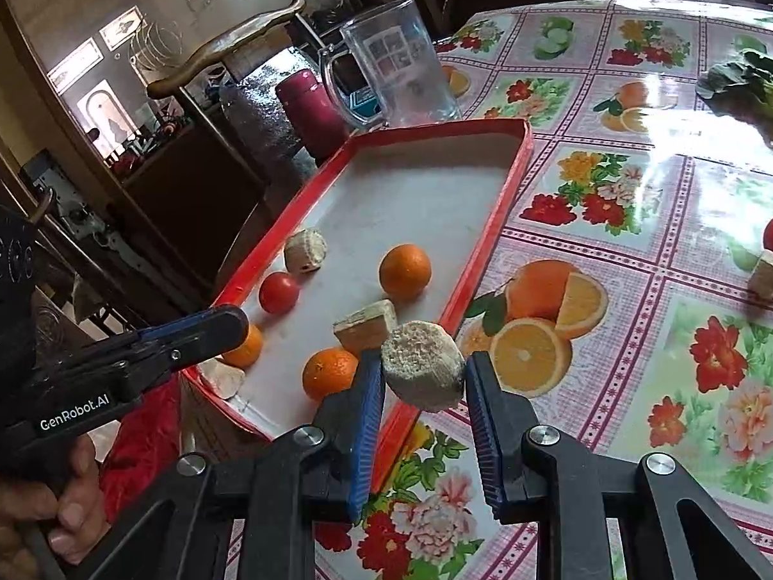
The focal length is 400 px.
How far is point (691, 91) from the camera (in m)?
0.290
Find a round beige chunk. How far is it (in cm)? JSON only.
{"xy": [422, 374], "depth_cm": 11.0}
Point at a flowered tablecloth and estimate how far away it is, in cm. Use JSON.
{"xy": [732, 363], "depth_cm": 14.7}
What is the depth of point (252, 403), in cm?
24.8
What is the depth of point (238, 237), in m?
0.516
